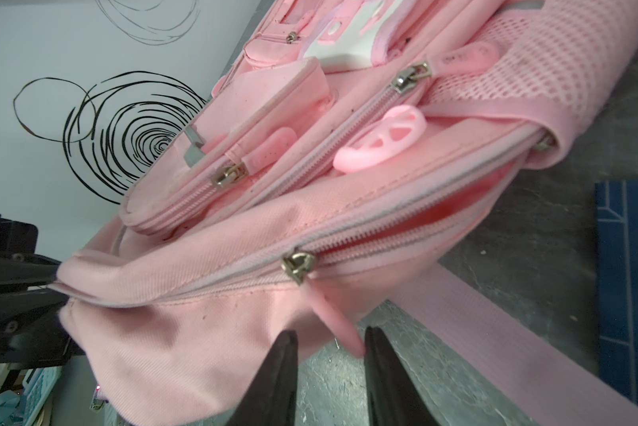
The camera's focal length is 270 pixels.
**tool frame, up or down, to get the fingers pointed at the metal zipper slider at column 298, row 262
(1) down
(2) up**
2

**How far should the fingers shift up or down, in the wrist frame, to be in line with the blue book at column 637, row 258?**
0.010 metres up.

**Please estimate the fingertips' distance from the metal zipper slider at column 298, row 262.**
0.030 metres.

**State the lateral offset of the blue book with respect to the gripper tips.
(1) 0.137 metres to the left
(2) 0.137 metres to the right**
2

